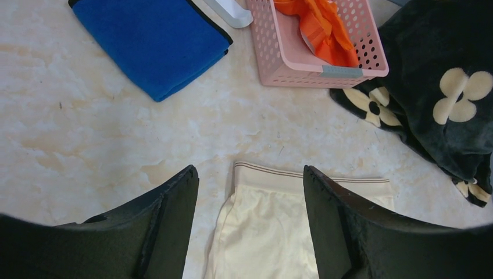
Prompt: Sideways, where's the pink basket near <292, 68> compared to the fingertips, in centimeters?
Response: 5.5 centimeters to the right

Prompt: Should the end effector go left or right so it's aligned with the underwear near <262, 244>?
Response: right

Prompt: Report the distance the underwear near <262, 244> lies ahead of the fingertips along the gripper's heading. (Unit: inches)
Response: ~1.2 inches

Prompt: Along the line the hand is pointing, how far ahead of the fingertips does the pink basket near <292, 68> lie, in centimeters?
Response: ~20.6 centimeters

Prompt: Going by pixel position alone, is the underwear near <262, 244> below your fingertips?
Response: yes

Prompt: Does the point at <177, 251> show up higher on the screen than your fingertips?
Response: no

